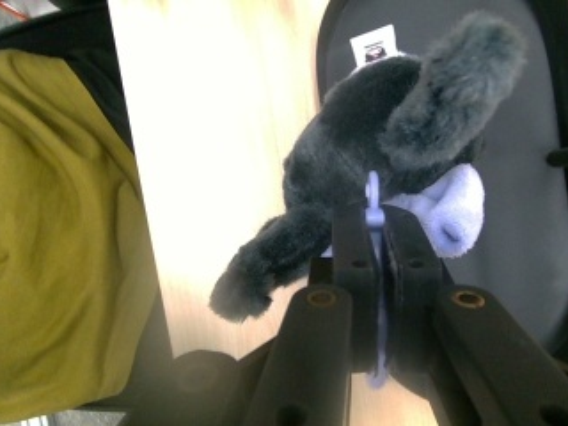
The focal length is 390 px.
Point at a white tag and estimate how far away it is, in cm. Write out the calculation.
Position in the image: (375, 47)
Endpoints: (353, 52), (394, 40)
Span in the image = √((394 − 353)² + (52 − 40)²) = 43 px
Actual span ≈ 2.8 cm
Depth = focal length × actual span / span in the image = 390 × 2.8 / 43 = 25.4 cm
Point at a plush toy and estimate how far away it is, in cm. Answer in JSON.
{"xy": [403, 116], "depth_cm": 9.8}
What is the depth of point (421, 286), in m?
0.076
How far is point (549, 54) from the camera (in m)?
0.242
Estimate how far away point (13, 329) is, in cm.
32.4
